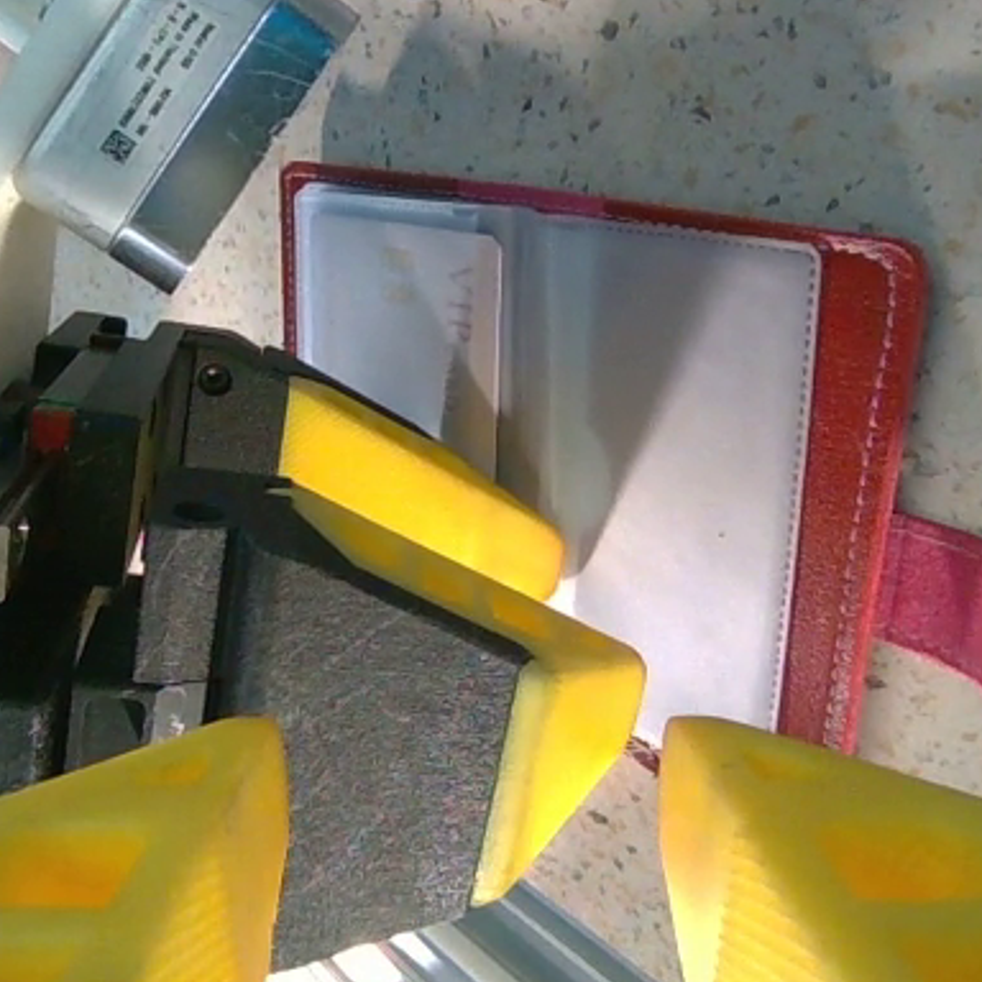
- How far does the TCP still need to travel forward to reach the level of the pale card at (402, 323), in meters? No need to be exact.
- 0.13 meters
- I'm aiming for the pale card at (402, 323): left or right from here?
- Left
